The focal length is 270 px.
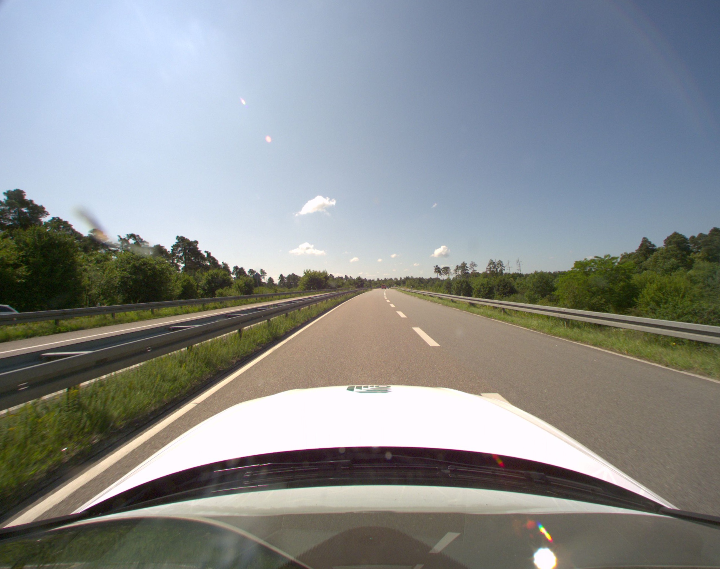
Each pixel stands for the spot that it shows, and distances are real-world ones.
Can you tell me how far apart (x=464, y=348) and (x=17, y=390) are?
657 centimetres

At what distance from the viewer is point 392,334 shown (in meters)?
8.25

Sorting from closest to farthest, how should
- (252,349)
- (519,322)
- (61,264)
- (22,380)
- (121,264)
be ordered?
(22,380) < (252,349) < (519,322) < (61,264) < (121,264)

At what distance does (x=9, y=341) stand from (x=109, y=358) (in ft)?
26.8

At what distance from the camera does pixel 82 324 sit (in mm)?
10080

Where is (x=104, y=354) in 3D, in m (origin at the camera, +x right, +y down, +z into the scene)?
(-2.92, 0.79, 3.02)

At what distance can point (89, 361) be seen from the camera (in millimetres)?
2875

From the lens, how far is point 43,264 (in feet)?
74.3

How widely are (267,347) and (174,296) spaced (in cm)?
4799

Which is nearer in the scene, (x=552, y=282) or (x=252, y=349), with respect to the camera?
(x=252, y=349)

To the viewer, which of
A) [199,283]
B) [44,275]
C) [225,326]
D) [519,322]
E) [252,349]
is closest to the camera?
[225,326]

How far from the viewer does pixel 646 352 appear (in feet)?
18.1

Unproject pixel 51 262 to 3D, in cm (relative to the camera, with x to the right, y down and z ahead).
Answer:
(-2690, -174, 2313)

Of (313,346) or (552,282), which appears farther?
(552,282)

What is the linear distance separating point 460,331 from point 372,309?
8.60 metres

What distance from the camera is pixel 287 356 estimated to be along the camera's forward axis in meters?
5.83

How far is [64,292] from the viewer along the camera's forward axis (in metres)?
24.4

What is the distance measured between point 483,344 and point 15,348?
11.7 metres

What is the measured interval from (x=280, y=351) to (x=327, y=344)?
1.21m

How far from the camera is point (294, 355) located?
231 inches

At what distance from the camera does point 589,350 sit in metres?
6.19

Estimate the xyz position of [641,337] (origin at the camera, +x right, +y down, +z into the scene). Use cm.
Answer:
(629, 123, 614)
